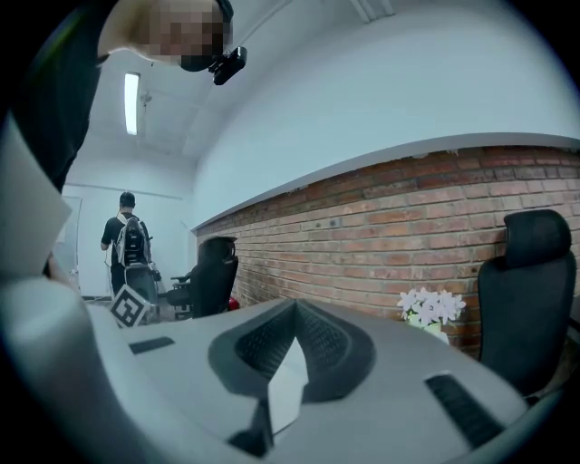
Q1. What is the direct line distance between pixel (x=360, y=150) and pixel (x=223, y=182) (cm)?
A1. Approximately 140 centimeters.

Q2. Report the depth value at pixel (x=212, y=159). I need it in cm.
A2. Approximately 188 centimeters.

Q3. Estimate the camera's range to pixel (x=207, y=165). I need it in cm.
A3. Approximately 209 centimeters.

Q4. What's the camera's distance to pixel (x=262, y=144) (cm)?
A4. Approximately 92 centimeters.

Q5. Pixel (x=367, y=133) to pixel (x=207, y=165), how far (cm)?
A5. Approximately 256 centimeters.

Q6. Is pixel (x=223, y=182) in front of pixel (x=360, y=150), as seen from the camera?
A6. No.

